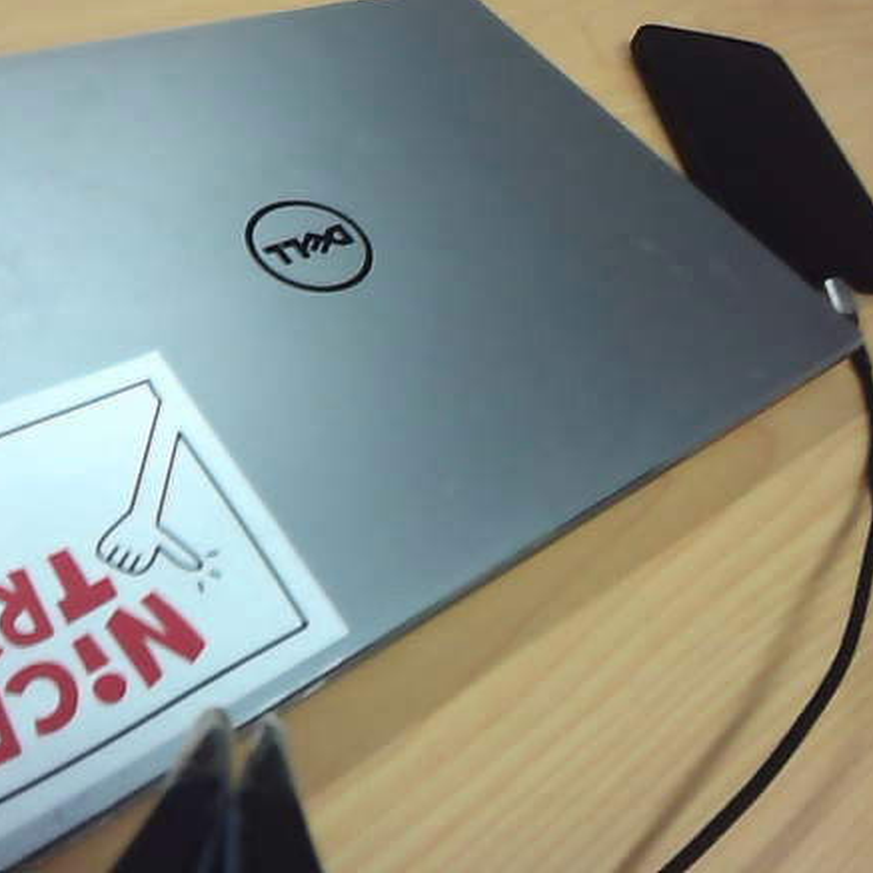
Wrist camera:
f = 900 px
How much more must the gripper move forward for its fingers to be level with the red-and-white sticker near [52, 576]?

8.8cm more.

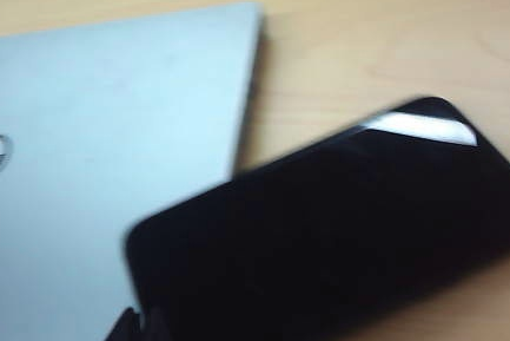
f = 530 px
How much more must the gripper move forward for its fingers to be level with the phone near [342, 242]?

9.9cm more.

